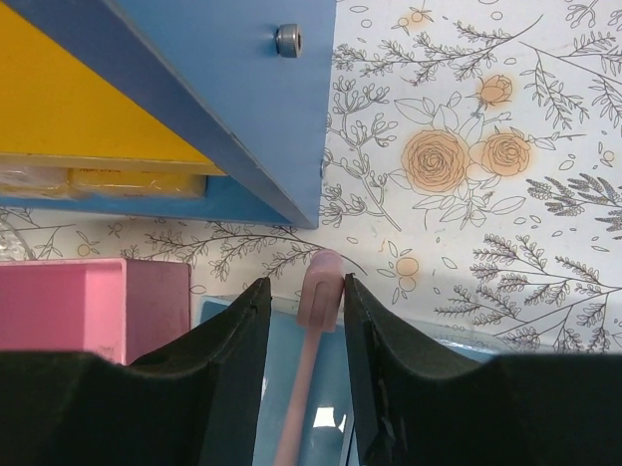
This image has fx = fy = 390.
Input: Distance from the table at pixel 489,263 to the shelf at pixel 240,84 (cm)? Roughly is fine. Tell me briefly.
Output: The distance is about 19 centimetres.
Input: quick q: the shelf at pixel 240,84 under 4 centimetres from the cam?
Output: no
Input: Distance from the spot at pixel 349,450 to the spot at pixel 356,108 (cm)? Roughly is fine. Tell me briefly.
Output: Somewhere around 19 centimetres.
Input: Depth of the table at pixel 489,263 from the viewer (cm)? Roughly is fine. Tell me briefly.
Output: 22 centimetres.
Input: From the camera, how far is the spot at pixel 7,267 (cm)? Roughly is fine. Tell me briefly.
Output: Estimated at 18 centimetres.
Input: Kindly provide the distance between the spot at pixel 7,267 and the spot at pixel 316,41. Measure in cm. Roughly is fine. Tell me briefly.
Output: The distance is about 18 centimetres.
Input: Can you see whether the spot at pixel 196,251 or the spot at pixel 316,41 is farther from the camera? Tell me briefly.
Output: Farther: the spot at pixel 196,251
Input: closer one? the spot at pixel 555,38 / the spot at pixel 349,450
Tell me briefly.
Output: The spot at pixel 349,450 is closer.
